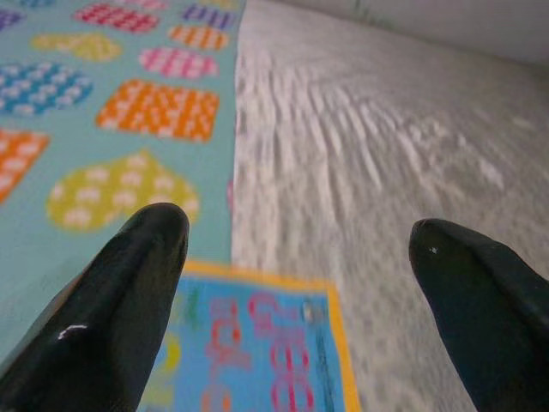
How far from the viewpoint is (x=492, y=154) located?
613mm

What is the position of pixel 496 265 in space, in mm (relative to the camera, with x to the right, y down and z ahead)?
(44, 12, 70)

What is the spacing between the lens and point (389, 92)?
740mm

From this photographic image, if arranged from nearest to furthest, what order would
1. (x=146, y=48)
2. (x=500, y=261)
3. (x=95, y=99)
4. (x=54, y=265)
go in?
(x=500, y=261) → (x=54, y=265) → (x=95, y=99) → (x=146, y=48)

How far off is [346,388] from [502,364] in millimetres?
185

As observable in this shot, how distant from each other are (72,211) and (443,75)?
1.003 metres

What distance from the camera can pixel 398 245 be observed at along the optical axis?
1.200 feet

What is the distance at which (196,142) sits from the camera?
42.1 cm

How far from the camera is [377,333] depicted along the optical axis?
0.908 feet

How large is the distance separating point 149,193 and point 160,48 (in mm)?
403

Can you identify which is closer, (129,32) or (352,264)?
(352,264)

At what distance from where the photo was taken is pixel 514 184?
0.540 metres

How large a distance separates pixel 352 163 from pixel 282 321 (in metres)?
0.279

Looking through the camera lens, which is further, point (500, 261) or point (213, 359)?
point (213, 359)

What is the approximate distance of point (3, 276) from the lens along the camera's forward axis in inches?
9.41

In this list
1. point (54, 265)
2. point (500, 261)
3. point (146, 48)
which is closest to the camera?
point (500, 261)

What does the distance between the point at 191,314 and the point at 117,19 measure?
0.670m

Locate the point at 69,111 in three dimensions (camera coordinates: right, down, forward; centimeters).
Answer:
(-24.8, -11.0, 41.1)

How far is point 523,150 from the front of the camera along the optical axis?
2.173ft

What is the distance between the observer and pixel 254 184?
391 millimetres

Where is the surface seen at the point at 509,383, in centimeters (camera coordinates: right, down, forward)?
(4.2, 3.3, 6.4)

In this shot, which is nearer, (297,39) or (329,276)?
(329,276)

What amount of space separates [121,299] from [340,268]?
0.912ft
